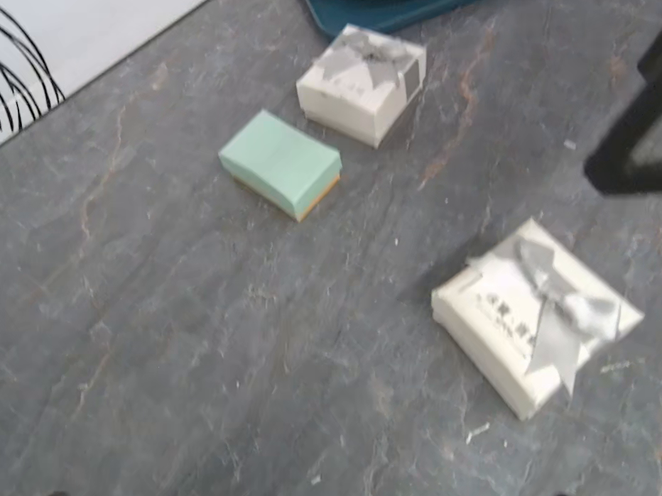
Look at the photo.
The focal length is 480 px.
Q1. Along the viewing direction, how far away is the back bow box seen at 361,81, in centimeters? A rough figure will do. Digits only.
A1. 36

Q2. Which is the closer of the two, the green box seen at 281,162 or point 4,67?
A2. green box seen at 281,162

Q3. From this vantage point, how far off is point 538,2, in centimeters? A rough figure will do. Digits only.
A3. 43

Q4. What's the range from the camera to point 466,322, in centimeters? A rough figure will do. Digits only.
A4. 26

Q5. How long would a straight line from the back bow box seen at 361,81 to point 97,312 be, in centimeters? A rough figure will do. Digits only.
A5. 25

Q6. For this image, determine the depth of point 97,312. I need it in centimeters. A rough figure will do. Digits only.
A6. 34

